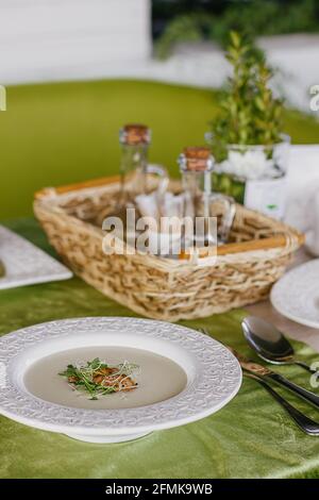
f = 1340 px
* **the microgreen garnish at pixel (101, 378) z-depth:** 1.4m
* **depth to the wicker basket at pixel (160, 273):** 1.6m
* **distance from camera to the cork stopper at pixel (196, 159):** 1.7m
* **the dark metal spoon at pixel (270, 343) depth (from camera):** 1.6m
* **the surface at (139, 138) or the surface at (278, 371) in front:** the surface at (278, 371)
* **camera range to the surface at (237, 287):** 1.7m
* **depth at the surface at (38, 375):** 1.5m
